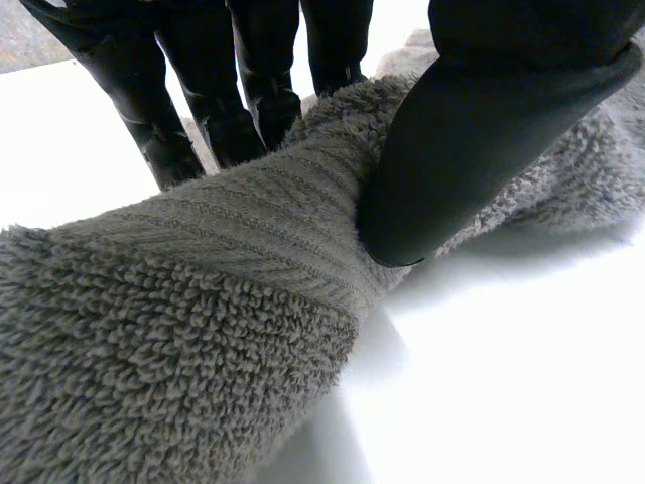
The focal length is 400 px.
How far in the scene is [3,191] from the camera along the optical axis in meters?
0.321

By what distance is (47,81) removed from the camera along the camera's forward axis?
0.519 metres

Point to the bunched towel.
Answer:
(202, 292)

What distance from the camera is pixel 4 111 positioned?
0.443m

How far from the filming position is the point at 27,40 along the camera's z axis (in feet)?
1.863

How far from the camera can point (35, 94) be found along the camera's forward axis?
481 millimetres

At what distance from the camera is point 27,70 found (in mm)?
574

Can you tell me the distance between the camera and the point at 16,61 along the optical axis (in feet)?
1.887
